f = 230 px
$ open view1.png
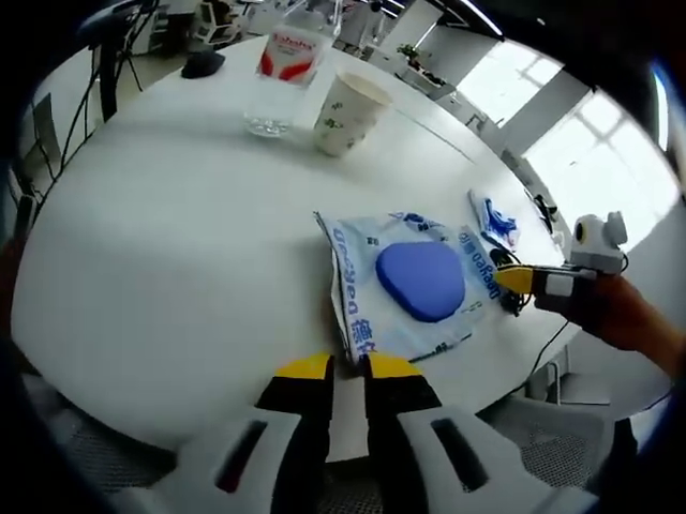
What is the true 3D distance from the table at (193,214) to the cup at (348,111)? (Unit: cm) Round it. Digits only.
15
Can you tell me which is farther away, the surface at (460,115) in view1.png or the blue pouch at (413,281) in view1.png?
surface at (460,115) in view1.png
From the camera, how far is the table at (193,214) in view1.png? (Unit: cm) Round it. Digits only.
13
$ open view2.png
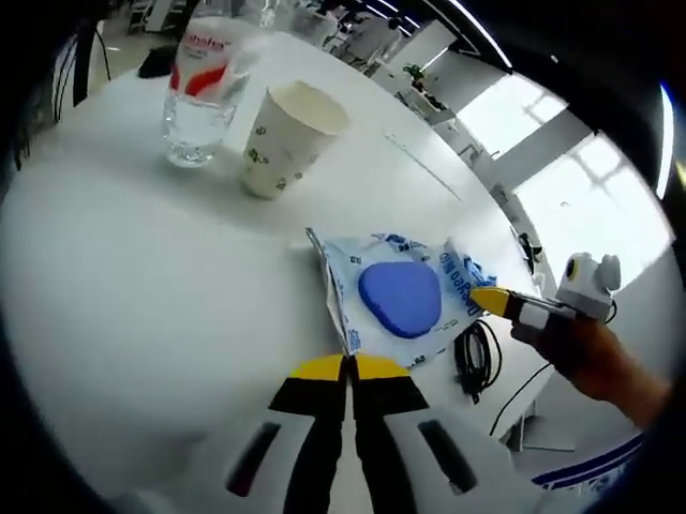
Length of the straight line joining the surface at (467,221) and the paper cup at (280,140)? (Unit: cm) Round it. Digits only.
51
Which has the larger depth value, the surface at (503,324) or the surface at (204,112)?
surface at (503,324)
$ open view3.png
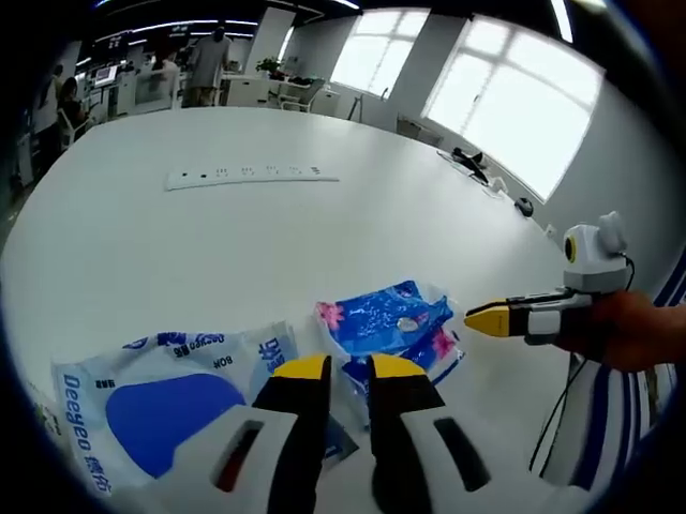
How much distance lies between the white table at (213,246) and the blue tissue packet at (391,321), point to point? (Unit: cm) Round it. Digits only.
19
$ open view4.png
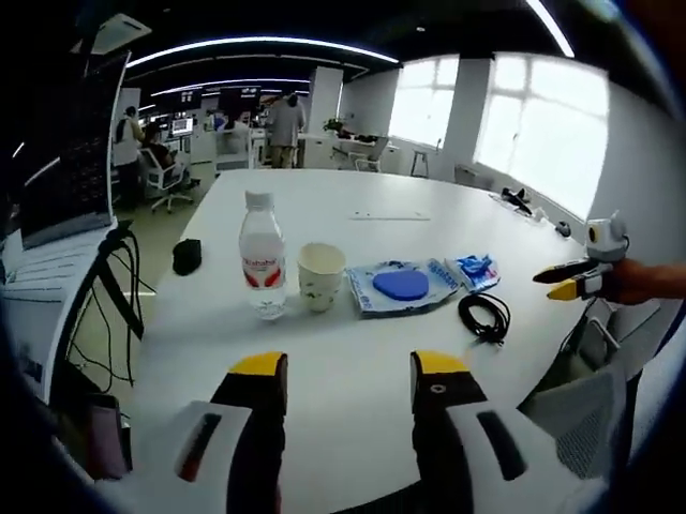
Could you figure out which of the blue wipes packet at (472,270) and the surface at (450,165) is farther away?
surface at (450,165)
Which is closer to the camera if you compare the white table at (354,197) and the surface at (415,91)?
white table at (354,197)
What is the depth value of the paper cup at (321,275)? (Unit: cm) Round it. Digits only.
27
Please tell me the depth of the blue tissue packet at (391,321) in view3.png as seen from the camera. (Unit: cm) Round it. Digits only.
20
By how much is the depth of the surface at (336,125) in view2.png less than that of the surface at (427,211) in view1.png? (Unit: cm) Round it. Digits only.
12
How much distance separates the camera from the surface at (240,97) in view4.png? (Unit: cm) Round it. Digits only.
230
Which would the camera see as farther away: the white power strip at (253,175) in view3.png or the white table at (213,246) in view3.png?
white power strip
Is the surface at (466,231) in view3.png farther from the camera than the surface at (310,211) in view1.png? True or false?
true
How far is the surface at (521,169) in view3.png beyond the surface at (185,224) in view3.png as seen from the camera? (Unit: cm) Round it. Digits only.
147
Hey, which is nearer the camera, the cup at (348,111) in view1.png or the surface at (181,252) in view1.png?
surface at (181,252) in view1.png
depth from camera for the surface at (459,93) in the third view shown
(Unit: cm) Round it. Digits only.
192
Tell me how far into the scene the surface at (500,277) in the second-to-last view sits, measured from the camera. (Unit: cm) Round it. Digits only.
36
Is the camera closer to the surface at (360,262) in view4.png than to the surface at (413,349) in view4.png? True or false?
false
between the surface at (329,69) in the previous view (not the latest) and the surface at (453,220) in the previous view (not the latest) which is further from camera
surface at (329,69) in the previous view (not the latest)
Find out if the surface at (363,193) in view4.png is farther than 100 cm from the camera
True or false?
false
